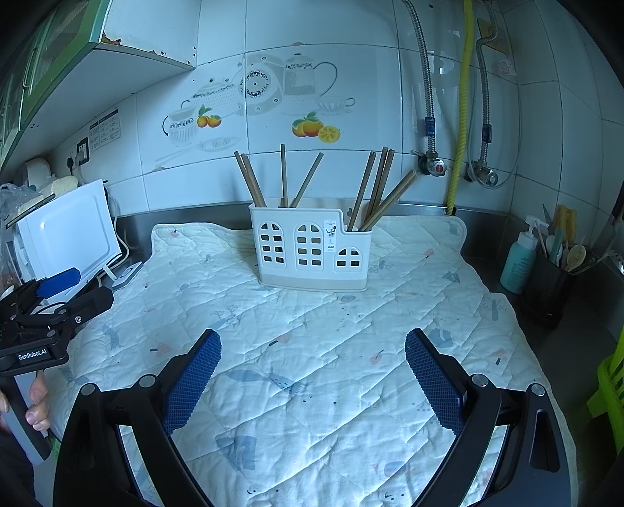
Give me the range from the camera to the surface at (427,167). 16.0 inches.
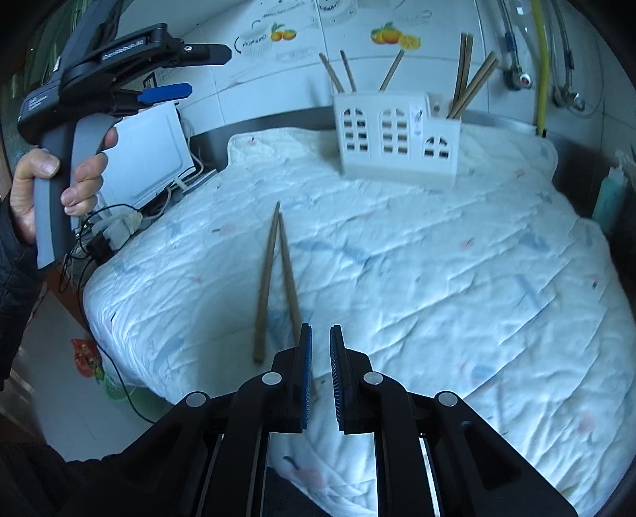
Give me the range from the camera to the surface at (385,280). 7.9 inches.
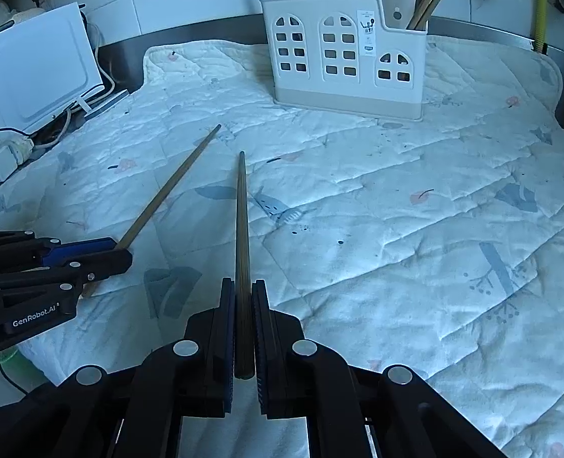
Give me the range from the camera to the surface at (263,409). 2.7 inches.
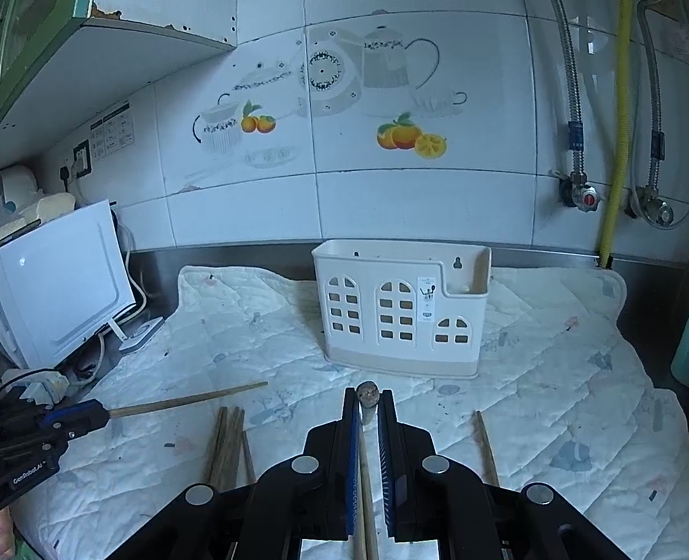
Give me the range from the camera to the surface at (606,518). 6.2 inches.
